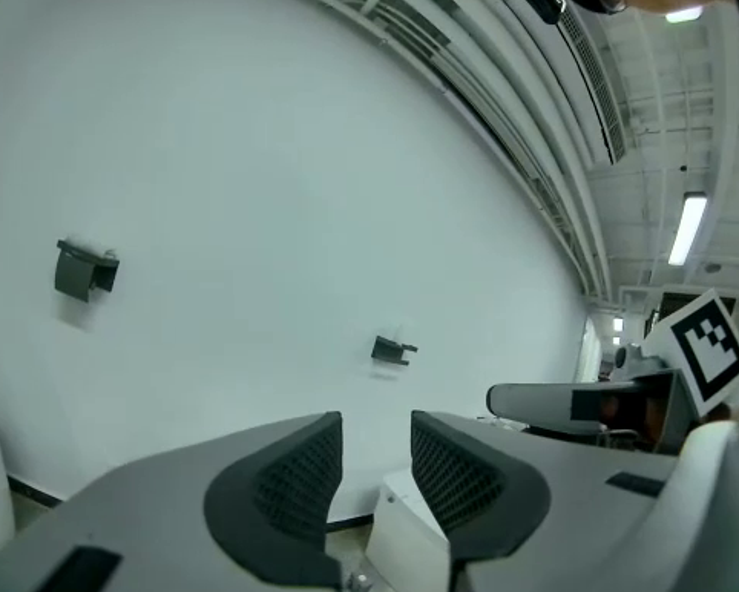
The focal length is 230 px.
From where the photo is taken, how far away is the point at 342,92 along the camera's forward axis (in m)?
0.793

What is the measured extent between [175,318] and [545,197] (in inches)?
102.91

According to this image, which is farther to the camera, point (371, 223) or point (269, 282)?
point (371, 223)

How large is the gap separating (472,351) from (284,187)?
1.324m

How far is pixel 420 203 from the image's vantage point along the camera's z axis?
1.044 m

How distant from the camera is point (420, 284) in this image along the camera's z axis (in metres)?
1.078

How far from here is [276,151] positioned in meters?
0.701

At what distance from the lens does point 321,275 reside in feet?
2.722

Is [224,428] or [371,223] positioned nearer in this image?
[224,428]

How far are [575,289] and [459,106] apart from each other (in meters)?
3.124

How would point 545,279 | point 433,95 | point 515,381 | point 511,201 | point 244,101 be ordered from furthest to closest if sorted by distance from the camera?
1. point 545,279
2. point 515,381
3. point 511,201
4. point 433,95
5. point 244,101

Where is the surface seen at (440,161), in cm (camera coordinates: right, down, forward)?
(37.4, -71.3, 110.0)

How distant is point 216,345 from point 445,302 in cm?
103.1

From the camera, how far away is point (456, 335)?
4.074 feet

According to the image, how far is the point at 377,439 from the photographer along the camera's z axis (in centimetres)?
101.1

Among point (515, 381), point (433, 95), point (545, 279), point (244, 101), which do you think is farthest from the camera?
point (545, 279)

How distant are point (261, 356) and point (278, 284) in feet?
0.828

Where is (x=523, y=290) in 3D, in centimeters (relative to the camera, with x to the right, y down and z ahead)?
(124.1, -4.5, 166.5)

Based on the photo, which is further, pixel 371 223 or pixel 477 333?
pixel 477 333

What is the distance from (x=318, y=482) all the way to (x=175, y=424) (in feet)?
2.856

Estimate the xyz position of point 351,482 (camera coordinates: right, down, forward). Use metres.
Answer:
(-0.090, 0.906, 0.948)

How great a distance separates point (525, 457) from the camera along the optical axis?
6.0cm

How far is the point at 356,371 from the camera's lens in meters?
0.934
